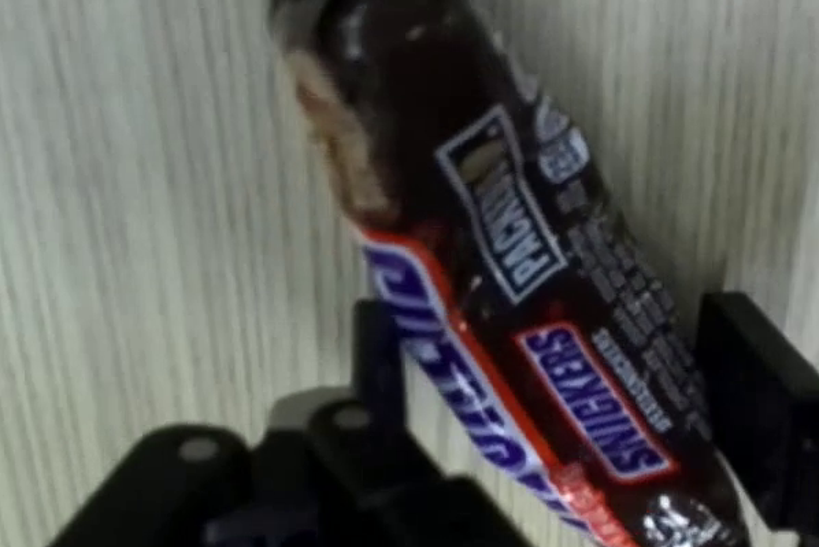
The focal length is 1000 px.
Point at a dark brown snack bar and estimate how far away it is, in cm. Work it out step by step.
Location: (529, 299)
Edges: (385, 299), (602, 182)
Apparent size = sqrt((602 - 385)^2 + (299 - 182)^2) = 247 px
Real size: about 3.5 cm
Distance from the camera = focal length * real size / apparent size = 1000 * 3.5 / 247 = 14.2 cm
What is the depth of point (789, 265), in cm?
16.8
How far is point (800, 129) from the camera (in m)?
0.16
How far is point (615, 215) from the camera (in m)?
0.15
